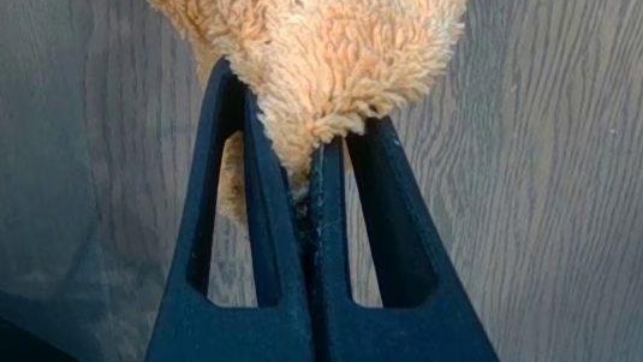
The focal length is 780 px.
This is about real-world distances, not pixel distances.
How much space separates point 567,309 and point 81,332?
13.29 inches

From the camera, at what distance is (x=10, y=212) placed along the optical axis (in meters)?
0.491

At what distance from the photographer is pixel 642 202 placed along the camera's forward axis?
516 mm

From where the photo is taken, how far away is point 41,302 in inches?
21.05

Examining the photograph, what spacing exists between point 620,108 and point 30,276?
15.42 inches

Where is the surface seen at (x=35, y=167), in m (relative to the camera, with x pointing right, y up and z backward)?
(-0.181, 0.007, -0.473)

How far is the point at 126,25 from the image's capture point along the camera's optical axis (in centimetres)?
42.4

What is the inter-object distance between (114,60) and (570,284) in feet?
1.091

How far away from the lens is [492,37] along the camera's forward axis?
44.2 cm

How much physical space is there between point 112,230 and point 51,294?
75 mm

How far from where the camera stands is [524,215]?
51.3 centimetres

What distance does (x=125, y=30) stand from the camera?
0.425 m

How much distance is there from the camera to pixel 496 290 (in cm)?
54.6

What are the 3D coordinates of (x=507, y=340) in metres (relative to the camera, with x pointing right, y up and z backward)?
(0.126, -0.110, -0.574)

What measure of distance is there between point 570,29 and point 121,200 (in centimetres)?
28.6

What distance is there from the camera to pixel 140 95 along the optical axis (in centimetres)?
44.8

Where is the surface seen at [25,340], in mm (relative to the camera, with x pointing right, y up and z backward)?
(-209, -113, -535)
